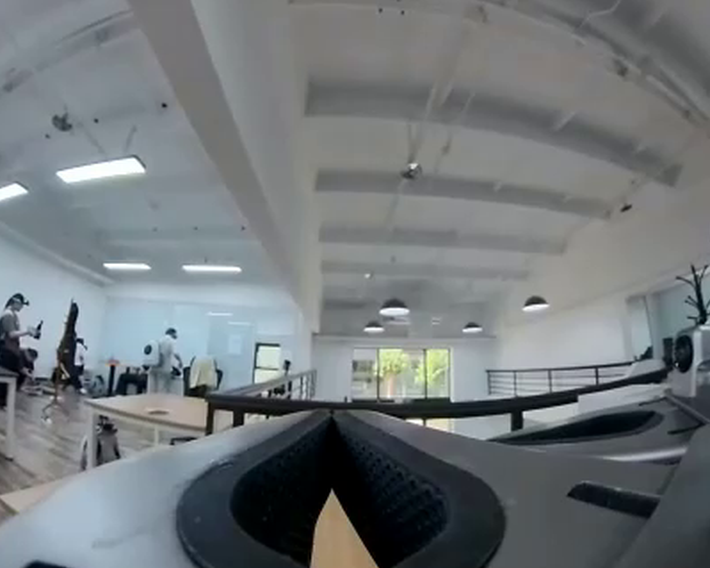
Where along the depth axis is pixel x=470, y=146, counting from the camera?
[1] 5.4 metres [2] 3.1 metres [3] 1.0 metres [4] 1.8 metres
2
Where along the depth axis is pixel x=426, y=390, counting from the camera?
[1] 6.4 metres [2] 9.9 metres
1
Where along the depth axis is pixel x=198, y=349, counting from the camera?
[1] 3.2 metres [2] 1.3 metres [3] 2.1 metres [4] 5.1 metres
4
